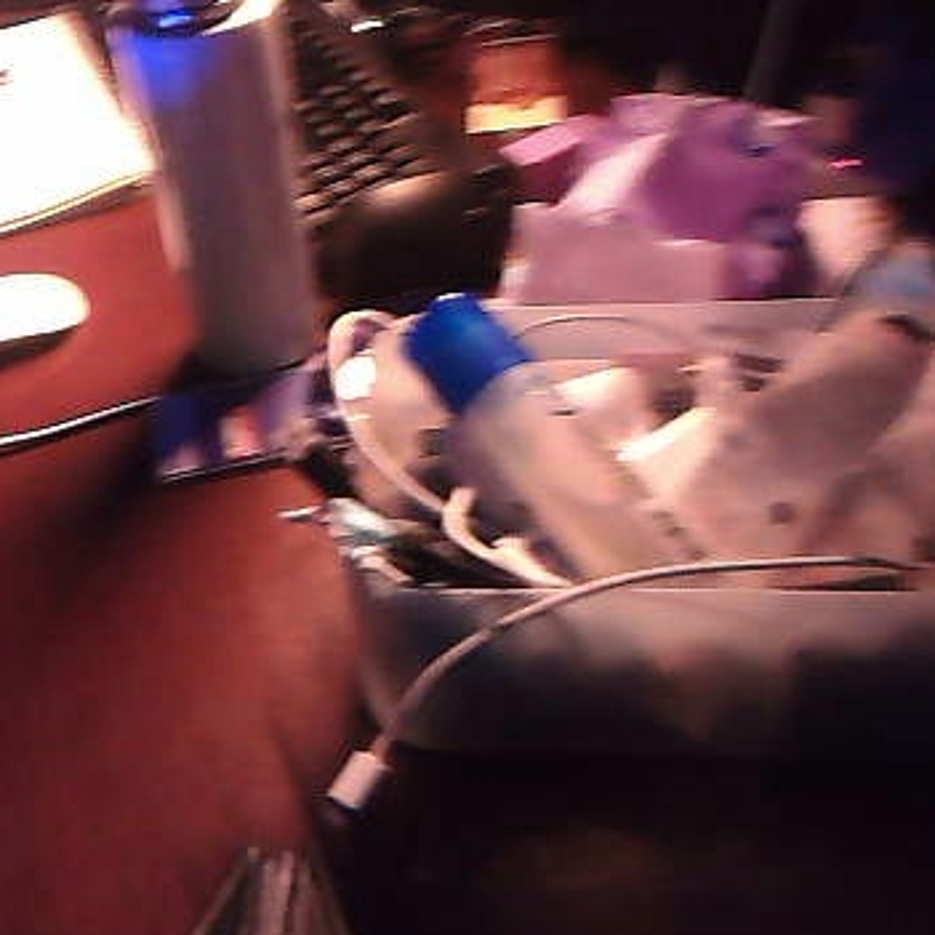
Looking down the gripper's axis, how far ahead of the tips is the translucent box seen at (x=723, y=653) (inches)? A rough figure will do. 9 in.
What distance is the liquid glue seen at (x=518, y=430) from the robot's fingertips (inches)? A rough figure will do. 13 in.
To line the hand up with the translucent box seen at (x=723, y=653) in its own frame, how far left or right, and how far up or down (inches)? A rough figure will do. 4 in right; 7 in down.
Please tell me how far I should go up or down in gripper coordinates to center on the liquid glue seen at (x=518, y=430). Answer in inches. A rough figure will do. 6 in down.
